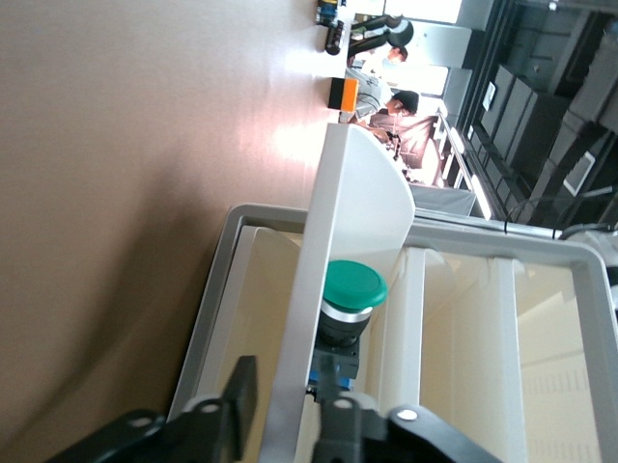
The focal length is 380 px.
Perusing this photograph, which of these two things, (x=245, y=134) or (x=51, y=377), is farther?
(x=245, y=134)

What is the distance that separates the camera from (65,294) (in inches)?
5.23

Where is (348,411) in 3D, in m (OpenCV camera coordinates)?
(0.011, 0.054, 0.113)

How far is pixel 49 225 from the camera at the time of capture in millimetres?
121

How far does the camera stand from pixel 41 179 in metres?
0.11

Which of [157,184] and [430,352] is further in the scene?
[430,352]

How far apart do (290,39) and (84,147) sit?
13.88 inches

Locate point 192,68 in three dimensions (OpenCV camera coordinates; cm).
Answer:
(-6.4, -9.0, 20.0)

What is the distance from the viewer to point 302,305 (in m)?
0.14

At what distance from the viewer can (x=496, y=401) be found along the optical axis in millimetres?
250

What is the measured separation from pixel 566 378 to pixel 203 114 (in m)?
0.33

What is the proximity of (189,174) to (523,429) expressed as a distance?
0.848 feet

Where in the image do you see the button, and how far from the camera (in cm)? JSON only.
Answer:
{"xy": [351, 289], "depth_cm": 18.1}

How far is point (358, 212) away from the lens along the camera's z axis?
0.743ft

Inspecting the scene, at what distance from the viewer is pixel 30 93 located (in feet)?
0.35

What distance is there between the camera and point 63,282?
13.1 cm

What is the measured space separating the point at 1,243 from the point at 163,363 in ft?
0.47

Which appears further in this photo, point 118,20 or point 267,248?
point 267,248
